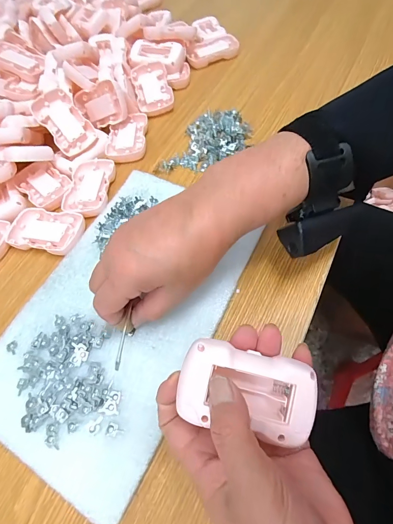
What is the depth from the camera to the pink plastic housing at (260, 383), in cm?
20.3
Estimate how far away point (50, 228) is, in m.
0.36
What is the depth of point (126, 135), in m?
0.43
